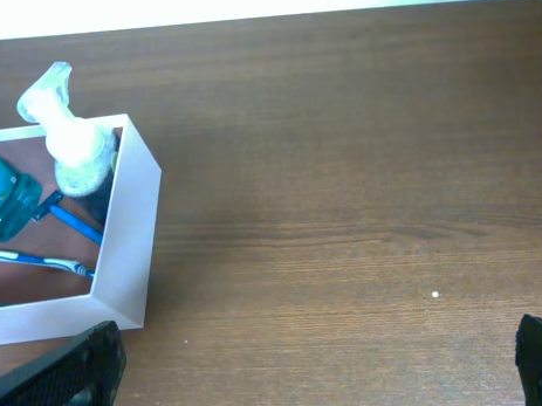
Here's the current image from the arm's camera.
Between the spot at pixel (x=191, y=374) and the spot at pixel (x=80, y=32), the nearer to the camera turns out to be the spot at pixel (x=191, y=374).
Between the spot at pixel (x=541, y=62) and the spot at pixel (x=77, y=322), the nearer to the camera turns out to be the spot at pixel (x=77, y=322).
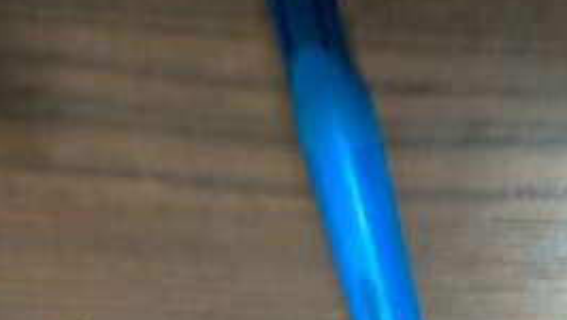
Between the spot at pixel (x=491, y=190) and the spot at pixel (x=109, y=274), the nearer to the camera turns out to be the spot at pixel (x=491, y=190).
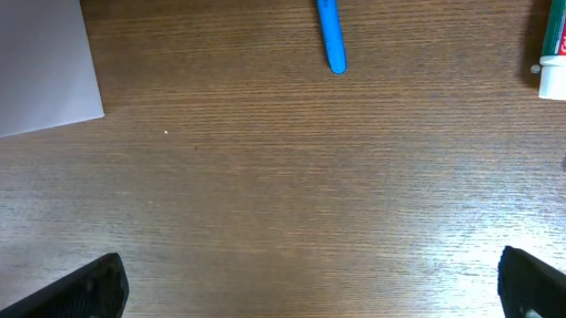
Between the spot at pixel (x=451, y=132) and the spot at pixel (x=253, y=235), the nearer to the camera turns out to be the spot at pixel (x=451, y=132).
